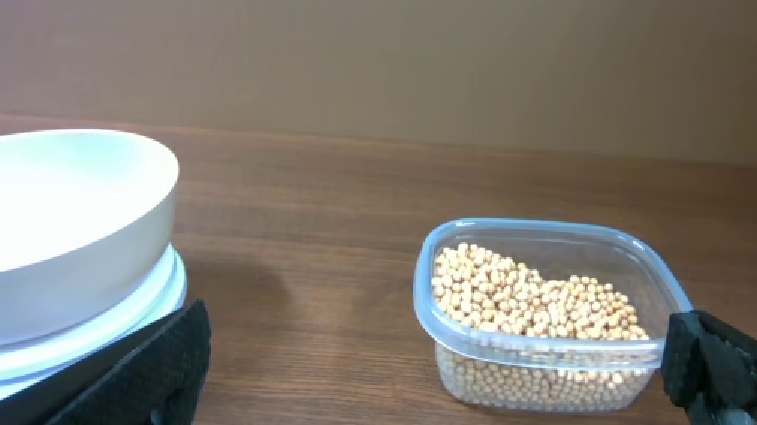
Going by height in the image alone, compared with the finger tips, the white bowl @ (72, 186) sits higher.
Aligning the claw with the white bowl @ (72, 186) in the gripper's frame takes 27.3 centimeters left and 9.4 centimeters down.
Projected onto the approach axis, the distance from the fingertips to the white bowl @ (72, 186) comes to 23.4 centimeters.
